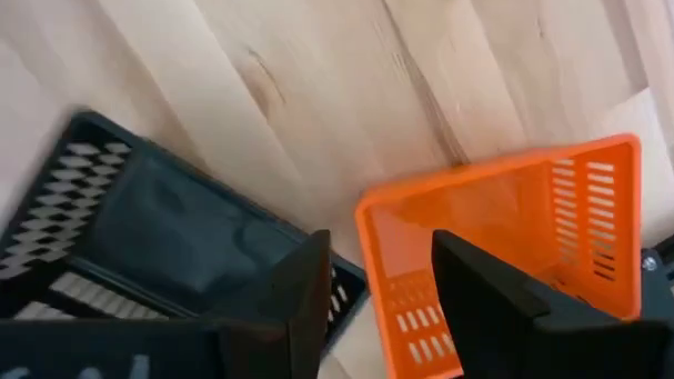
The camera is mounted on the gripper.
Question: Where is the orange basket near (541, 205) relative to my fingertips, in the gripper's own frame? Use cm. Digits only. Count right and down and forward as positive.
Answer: (11.6, 4.5, 12.5)

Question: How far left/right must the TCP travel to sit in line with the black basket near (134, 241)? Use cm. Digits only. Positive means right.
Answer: -14.0

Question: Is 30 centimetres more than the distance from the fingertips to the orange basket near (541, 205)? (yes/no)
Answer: Yes.

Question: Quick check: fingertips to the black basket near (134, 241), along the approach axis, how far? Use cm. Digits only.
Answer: 8.9

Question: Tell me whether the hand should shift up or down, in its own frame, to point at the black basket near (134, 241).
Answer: down

